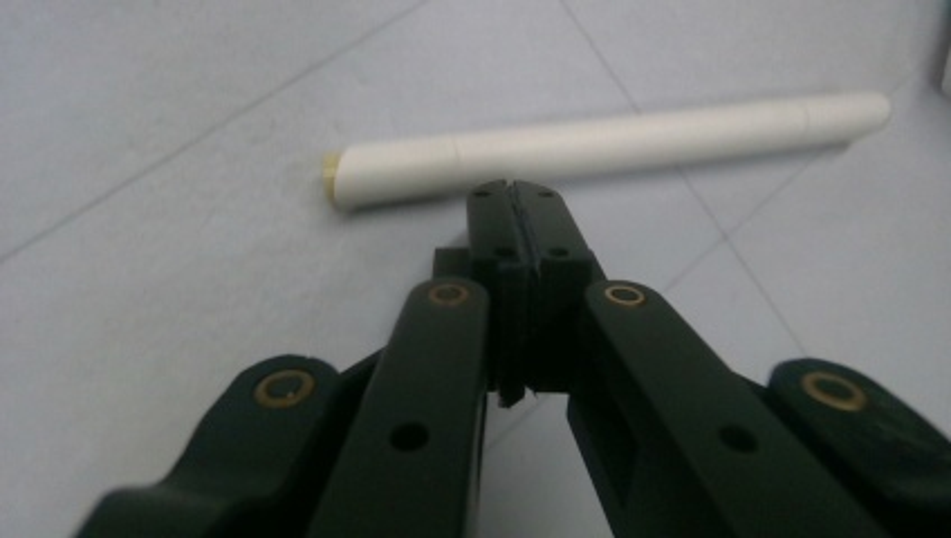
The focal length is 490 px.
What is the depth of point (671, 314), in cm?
7.5
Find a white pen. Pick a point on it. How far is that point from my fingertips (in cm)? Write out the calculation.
Where the fingertips would meet: at (497, 248), depth ≈ 10.8 cm
White pen: at (606, 144), depth ≈ 12.1 cm
Ahead = object depth − fingertip depth = 12.1 − 10.8 = 1.3 cm
Right of the fingertips ≈ 2.8 cm
Down from the fingertips ≈ -2.6 cm
Straight-line distance = √(ahead² + right² + down²) = √(1.3² + 2.8² + (-2.6)²) = 4.0 cm
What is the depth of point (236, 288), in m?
0.103
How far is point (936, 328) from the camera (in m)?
0.140
